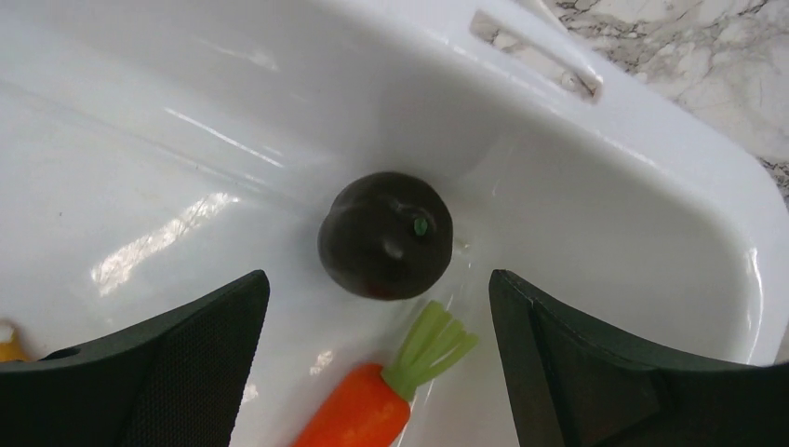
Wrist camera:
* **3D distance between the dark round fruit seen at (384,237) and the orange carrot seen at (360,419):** 9.6 cm
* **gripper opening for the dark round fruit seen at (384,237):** 6.3 cm
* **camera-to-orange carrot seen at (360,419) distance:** 20.2 cm
